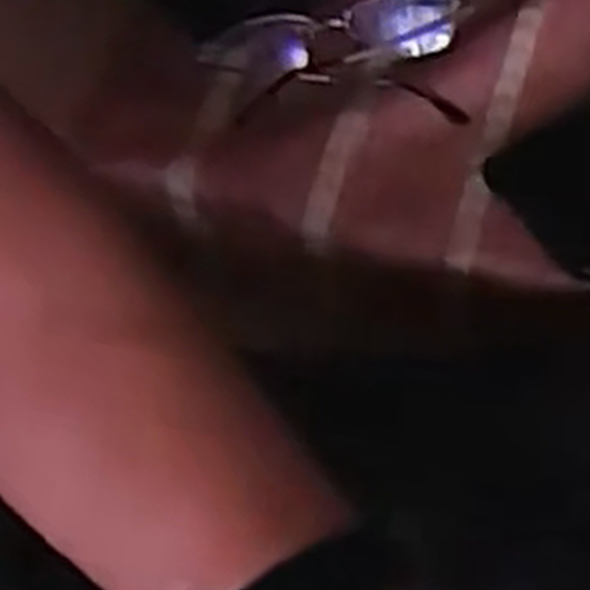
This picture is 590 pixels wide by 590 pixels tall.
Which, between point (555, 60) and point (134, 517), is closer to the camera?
point (134, 517)

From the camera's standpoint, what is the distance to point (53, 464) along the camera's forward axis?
15.61 inches

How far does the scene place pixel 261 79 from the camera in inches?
24.59

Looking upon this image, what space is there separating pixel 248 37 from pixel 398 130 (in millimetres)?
84

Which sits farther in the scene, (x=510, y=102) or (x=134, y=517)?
(x=510, y=102)

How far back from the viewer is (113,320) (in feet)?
1.274

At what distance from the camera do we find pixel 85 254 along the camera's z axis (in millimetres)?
393

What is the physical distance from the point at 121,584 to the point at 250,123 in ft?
0.922

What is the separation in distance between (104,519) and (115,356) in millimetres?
45

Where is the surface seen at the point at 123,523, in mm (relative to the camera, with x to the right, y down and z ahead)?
(-46, 62, 389)

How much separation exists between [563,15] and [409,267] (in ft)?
0.522

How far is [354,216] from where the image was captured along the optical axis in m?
0.616

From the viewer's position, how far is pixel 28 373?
1.289ft

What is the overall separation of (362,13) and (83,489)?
32.3 cm

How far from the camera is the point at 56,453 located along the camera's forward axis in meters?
0.396

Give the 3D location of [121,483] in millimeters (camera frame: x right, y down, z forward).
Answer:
(-47, 51, 388)

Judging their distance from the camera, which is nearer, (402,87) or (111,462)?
(111,462)

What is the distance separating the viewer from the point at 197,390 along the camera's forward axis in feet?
1.278

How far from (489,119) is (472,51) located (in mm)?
37

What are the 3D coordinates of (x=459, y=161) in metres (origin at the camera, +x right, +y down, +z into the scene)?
(0.076, -0.061, 0.620)

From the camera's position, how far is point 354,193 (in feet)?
2.024
